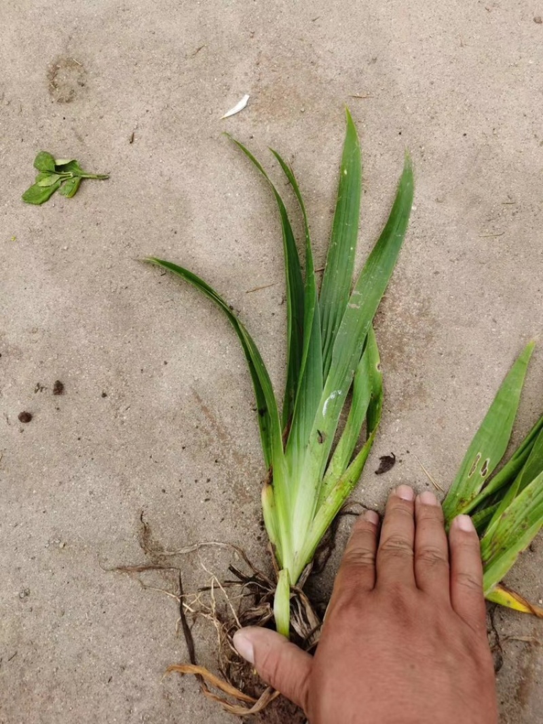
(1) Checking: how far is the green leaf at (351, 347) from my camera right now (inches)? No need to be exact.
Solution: 18
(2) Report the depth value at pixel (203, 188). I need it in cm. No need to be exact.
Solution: 52
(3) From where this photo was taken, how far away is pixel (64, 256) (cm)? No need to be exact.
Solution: 52
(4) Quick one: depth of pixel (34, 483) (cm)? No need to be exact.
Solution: 50
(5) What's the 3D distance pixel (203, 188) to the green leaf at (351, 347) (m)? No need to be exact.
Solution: 0.16
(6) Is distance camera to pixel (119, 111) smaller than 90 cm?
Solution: yep
